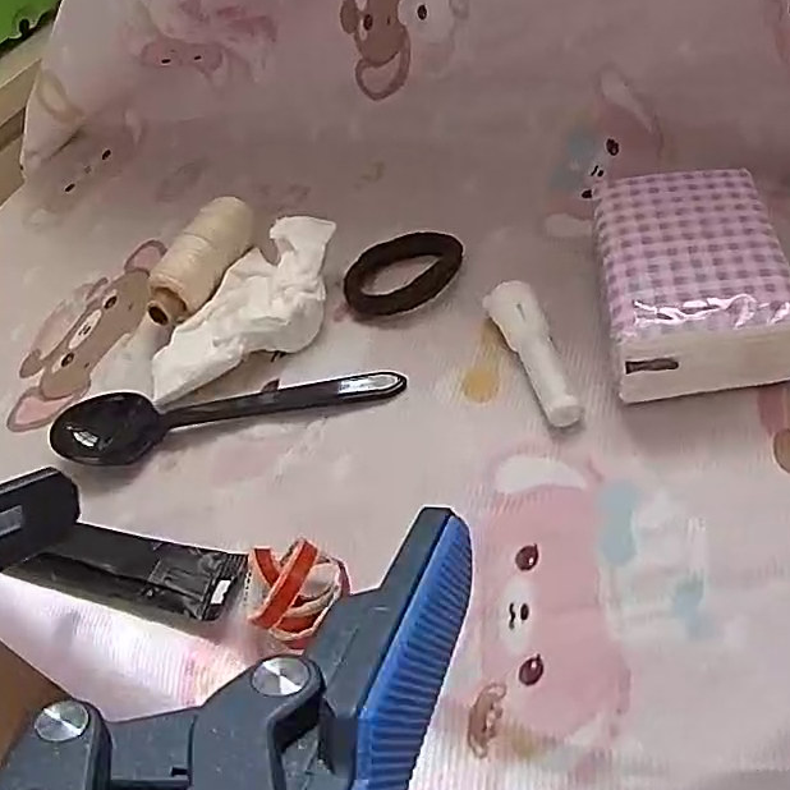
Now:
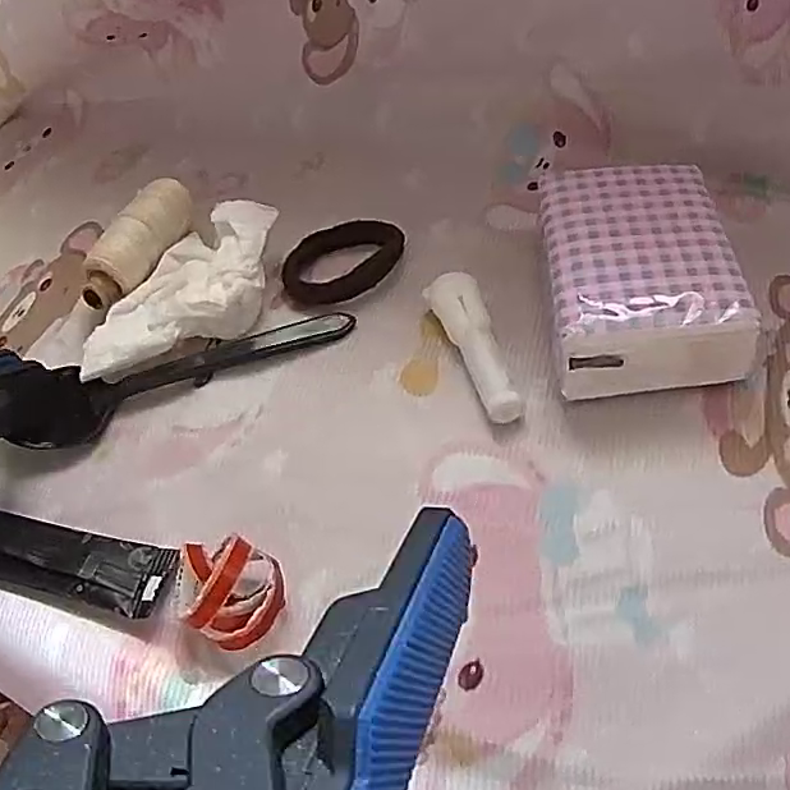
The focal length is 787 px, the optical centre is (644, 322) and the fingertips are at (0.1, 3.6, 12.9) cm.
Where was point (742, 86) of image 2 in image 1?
out of view
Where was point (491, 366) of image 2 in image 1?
[549, 371]
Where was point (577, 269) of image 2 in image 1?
[631, 274]
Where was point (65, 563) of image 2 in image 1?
[136, 569]
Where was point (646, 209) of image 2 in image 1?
[697, 213]
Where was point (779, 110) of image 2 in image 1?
out of view
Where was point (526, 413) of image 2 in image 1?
[584, 416]
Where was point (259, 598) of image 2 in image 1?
[325, 600]
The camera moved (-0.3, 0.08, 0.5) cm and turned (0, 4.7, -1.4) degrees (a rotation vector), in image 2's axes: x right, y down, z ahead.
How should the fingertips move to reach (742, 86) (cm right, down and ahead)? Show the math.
Match in image 1: out of view, so can't triangulate
Estimated depth ≈ 26.3 cm
Right of the camera ≈ 3.4 cm
Down from the camera ≈ -8.2 cm
From the fingertips = (right, down, depth) - fingertips = (3.4, -8.2, 26.3) - (0.1, 3.6, 12.9) = (3.3, -11.8, 13.4) cm
Between the fingers? no
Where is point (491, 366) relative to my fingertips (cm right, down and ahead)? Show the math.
Match in image 1: (549, 371)
Lens distortion: small
Without the rotation = (549, 371) rotated by (0, -4.7, 1.4) degrees = (482, 368)
Disparity in x = 482 - 491 = -9 px, too small to triangulate
Estimated depth ≈ 20.9 cm
Right of the camera = (x - centre x) · depth / focal length = (491 - 644) · 20.9 / 787 = -4.1 cm
Down from the camera = (y - centre y) · depth / focal length = (366 - 322) · 20.9 / 787 = 1.2 cm
From the fingertips = (right, down, depth) - fingertips = (-4.1, 1.2, 20.9) - (0.1, 3.6, 12.9) = (-4.2, -2.4, 8.0) cm
Between the fingers? no
